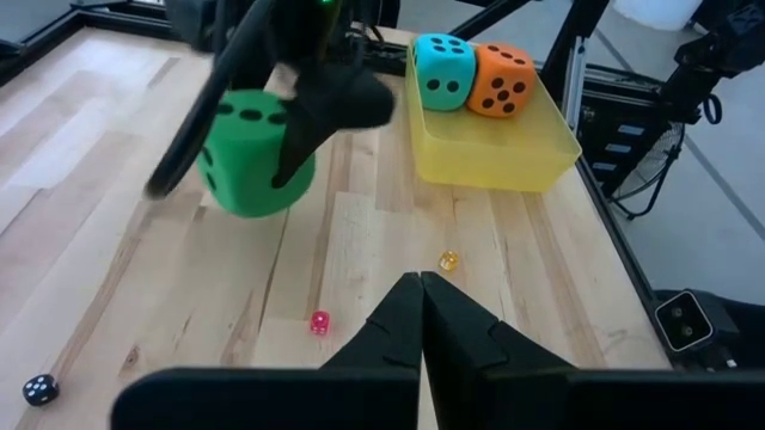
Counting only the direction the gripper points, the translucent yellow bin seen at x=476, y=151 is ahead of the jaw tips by 32.5cm.
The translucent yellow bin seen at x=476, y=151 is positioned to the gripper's right.
